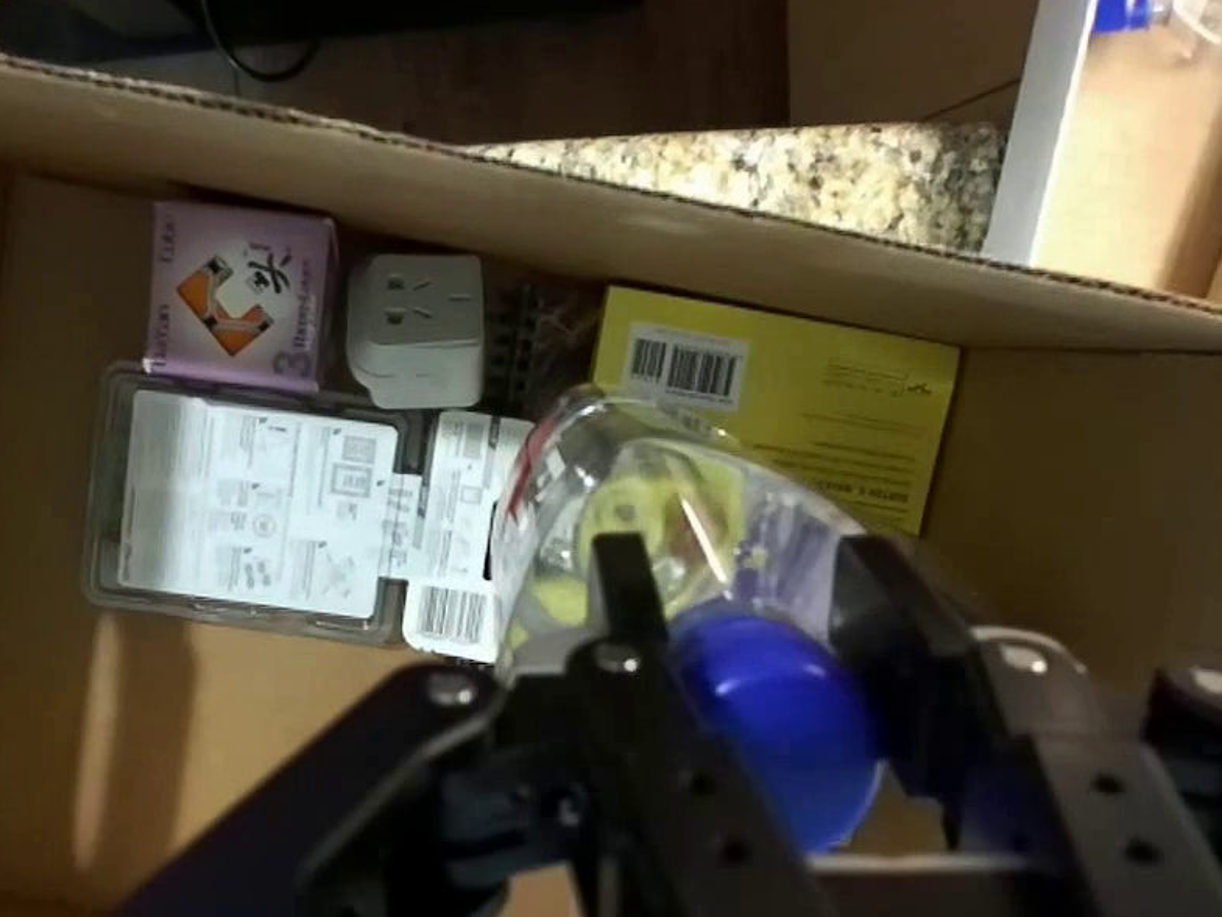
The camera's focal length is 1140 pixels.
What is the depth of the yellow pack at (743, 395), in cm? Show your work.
Real span ≈ 13.9 cm
Edges: (593, 359), (940, 443)
Apparent span = √((940 − 593)² + (443 − 359)²) = 357 px
Depth = focal length × real span / apparent span = 1140 × 13.9 / 357 = 44.4 cm
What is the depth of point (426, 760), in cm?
10.8
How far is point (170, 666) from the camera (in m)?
0.484
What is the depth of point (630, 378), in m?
0.436
